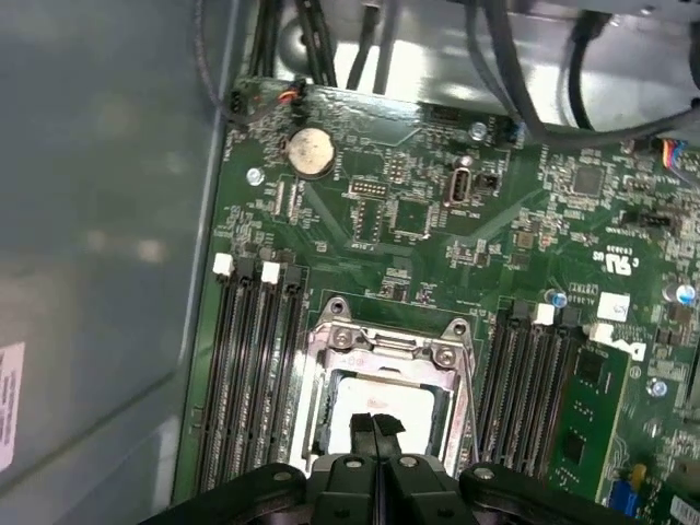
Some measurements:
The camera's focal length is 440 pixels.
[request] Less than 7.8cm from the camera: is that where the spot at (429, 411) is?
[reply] nope
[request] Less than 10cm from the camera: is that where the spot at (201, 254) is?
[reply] nope
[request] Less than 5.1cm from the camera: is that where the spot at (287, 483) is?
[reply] nope
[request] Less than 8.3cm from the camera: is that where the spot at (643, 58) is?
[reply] nope
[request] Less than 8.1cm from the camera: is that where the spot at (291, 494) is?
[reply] nope
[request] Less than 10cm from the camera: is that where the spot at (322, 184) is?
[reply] nope
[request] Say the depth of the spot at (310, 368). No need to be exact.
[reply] roughly 20cm
